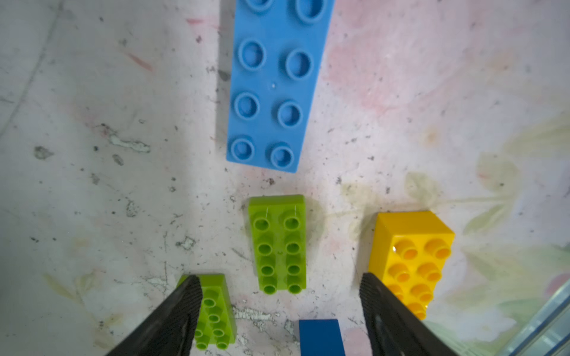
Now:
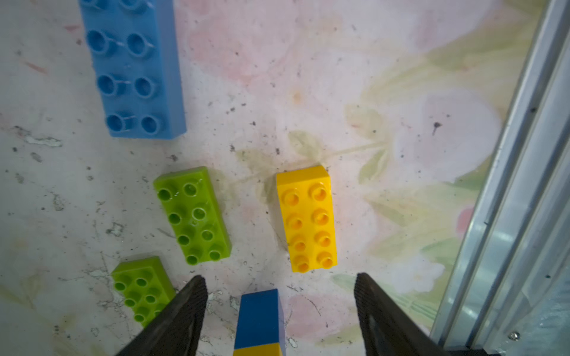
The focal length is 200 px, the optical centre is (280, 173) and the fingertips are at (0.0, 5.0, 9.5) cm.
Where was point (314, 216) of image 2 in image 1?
[423, 271]
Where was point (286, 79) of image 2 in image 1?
[426, 115]
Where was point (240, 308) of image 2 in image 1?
[298, 332]
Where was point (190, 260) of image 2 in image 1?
[267, 290]
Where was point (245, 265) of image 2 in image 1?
[312, 294]
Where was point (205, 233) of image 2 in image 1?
[293, 267]
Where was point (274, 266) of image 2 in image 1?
[341, 299]
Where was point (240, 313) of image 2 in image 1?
[300, 336]
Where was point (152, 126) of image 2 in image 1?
[285, 159]
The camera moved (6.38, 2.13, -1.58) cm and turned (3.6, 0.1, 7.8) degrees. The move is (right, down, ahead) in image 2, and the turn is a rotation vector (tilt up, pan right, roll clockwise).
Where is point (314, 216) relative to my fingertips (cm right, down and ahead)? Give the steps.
In image 1: (423, 271)
Lens distortion: small
Without the rotation = (423, 271) rotated by (-3.6, -0.1, -7.8) degrees = (440, 266)
Disparity in x = 440 - 314 = 126 px
Pixels from centre = 440 - 280 = 160 px
Depth = (focal length · move right - pixels from centre · move ahead) / disparity = (200 · 6.38 - 160 · (-1.58)) / 126 = (1276 - (-252.8)) / 126 = 1528.8 / 126 = 12.1 cm
Right of the camera ≈ 2.0 cm
Down from the camera ≈ 2.4 cm
From the fingertips = (right, down, depth) - fingertips = (2.0, 2.4, 12.1) - (0.0, 5.0, 9.5) = (2.0, -2.6, 2.6) cm
Would the fingertips close on that exact spot? no
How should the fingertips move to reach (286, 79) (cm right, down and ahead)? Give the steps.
In image 1: (426, 115)
Lens distortion: small
Without the rotation = (426, 115) rotated by (-3.6, -0.1, -7.8) degrees = (415, 110)
Disparity in x = 415 - 286 = 129 px
Pixels from centre = 415 - 280 = 135 px
Depth = (focal length · move right - pixels from centre · move ahead) / disparity = (200 · 6.38 - 135 · (-1.58)) / 129 = (1276 - (-213.3)) / 129 = 1489.3 / 129 = 11.5 cm
Right of the camera ≈ 0.3 cm
Down from the camera ≈ -5.1 cm
From the fingertips = (right, down, depth) - fingertips = (0.3, -5.1, 11.5) - (0.0, 5.0, 9.5) = (0.3, -10.1, 2.0) cm
Would the fingertips close on that exact spot? no
